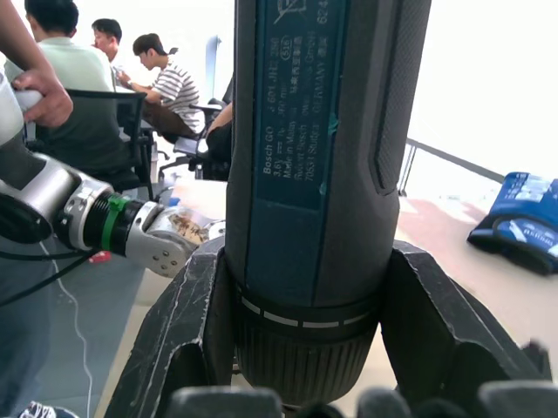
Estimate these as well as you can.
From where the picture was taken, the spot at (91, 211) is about 0.296 m away.
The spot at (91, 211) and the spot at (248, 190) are 0.278 m apart.
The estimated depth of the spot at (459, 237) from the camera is 0.595 m.
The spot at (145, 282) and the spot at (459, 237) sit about 0.512 m from each other.
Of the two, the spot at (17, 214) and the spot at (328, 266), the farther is the spot at (17, 214).
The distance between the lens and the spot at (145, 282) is 0.341 m.
